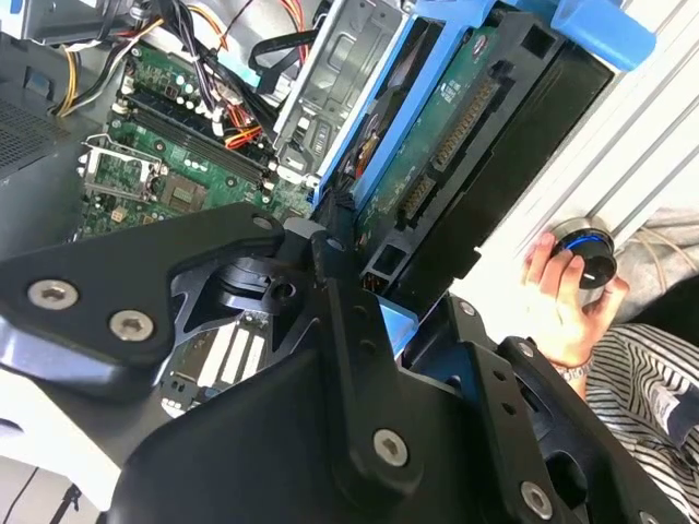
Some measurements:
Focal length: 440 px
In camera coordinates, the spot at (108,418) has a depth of 2.4 inches.
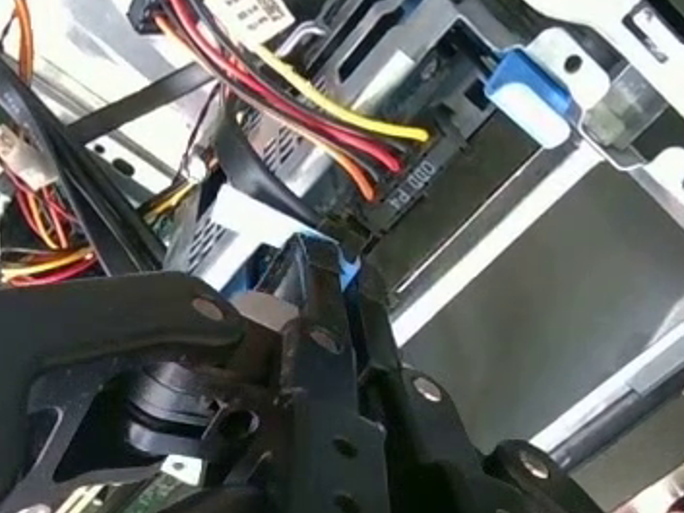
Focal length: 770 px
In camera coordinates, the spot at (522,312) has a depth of 9.6 inches.
